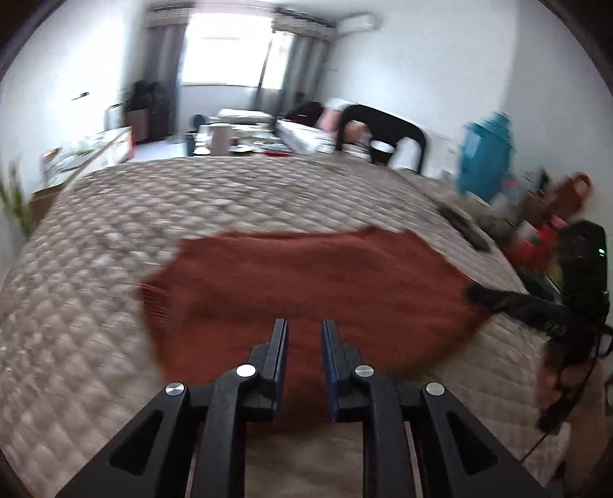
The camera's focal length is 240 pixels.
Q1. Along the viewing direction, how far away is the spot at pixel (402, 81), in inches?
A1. 79.9 inches

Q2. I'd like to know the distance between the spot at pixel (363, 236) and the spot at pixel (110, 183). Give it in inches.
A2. 17.5 inches

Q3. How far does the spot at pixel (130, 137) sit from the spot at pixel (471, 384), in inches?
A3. 132.8 inches

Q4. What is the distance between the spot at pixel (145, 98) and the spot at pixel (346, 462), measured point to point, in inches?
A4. 163.1 inches

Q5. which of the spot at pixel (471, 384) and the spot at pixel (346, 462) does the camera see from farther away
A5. the spot at pixel (471, 384)

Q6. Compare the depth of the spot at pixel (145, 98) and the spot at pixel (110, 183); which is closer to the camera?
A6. the spot at pixel (110, 183)

